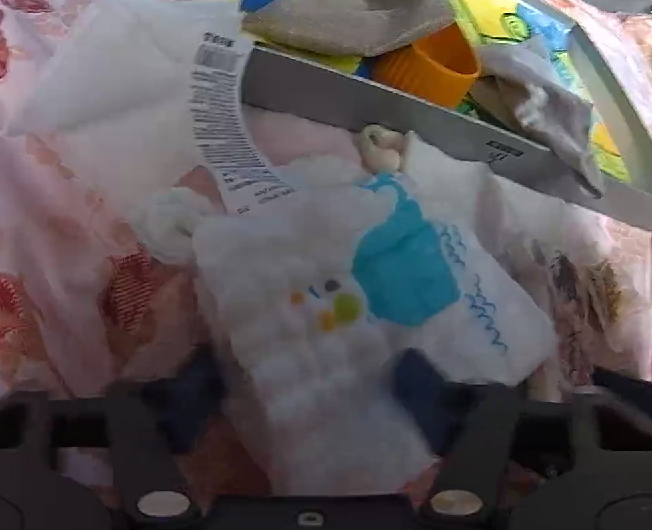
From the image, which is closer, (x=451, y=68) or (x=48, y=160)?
(x=48, y=160)

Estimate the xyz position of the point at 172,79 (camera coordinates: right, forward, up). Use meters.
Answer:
(-0.059, 0.176, 0.071)

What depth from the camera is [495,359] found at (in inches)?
7.25

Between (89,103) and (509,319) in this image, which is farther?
(509,319)

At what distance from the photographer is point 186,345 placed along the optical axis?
0.529 ft

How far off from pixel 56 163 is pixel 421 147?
0.169 meters

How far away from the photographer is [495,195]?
10.11 inches

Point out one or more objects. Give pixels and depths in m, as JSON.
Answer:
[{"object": "white whale cloth", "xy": [372, 307], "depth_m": 0.169}]

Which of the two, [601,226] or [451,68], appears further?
[601,226]

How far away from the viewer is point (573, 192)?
28.7 cm

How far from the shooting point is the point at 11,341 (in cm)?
13.1

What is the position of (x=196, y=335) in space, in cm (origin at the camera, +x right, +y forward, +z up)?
(-4.4, 16.4, -2.4)

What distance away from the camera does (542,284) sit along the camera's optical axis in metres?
0.222

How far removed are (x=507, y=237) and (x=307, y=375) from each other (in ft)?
0.469

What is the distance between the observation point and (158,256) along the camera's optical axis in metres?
0.171

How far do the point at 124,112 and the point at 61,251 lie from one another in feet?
0.197

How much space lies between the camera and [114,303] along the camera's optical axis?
15.5 cm

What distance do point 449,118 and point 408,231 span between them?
80 millimetres
